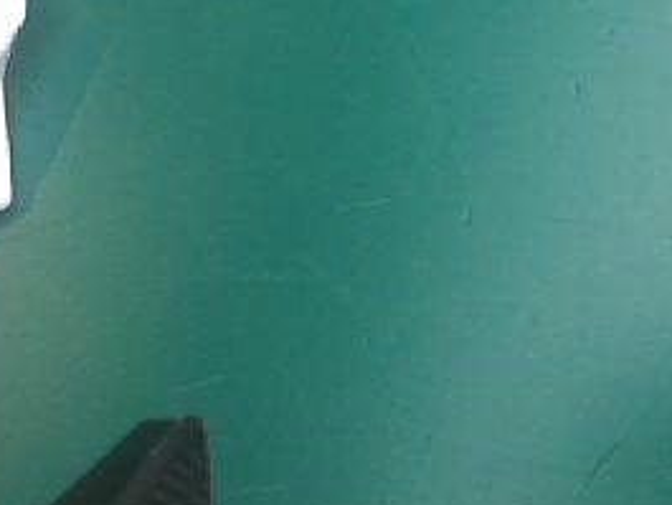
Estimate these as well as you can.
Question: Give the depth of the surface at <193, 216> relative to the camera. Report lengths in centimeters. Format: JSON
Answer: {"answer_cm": 33.5}

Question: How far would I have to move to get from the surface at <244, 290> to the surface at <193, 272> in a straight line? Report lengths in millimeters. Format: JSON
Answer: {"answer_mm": 15}

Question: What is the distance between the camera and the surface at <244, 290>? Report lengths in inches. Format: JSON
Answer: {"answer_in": 13.0}

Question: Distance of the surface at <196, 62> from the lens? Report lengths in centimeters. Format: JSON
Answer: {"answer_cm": 33.9}

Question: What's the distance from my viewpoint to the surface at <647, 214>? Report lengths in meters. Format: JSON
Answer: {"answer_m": 0.298}

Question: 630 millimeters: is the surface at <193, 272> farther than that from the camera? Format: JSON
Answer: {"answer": false}

